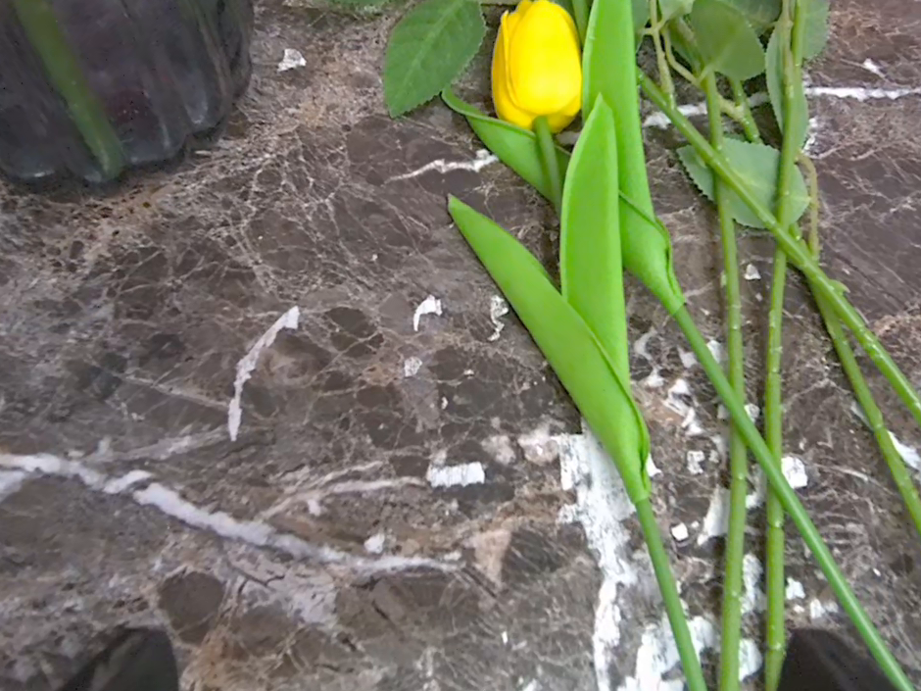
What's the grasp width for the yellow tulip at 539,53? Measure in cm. 3 cm
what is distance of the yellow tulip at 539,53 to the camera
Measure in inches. 9 in
